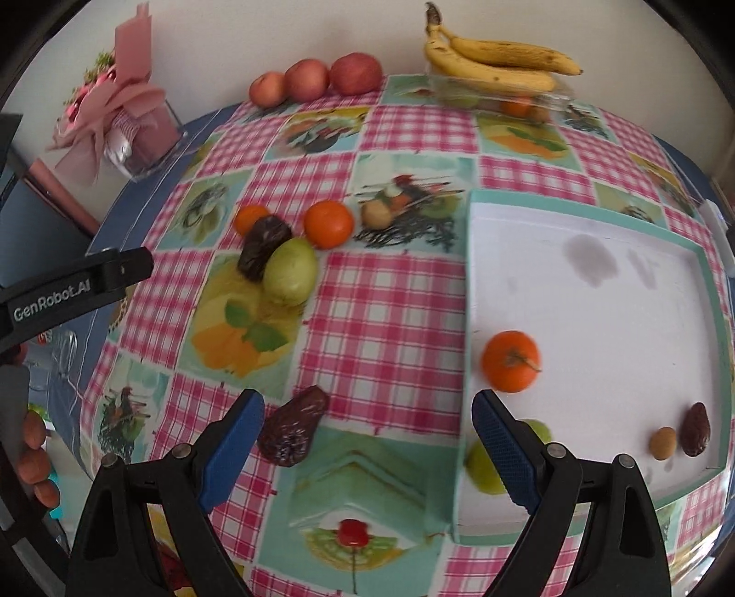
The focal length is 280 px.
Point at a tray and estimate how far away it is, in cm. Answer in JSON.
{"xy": [575, 272], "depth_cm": 17.3}
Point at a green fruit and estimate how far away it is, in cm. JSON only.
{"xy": [292, 268], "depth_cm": 18.1}
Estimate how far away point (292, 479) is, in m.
0.159
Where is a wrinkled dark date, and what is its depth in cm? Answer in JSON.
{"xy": [287, 434], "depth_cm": 14.6}
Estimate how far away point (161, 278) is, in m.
0.255
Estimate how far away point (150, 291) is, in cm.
25.1
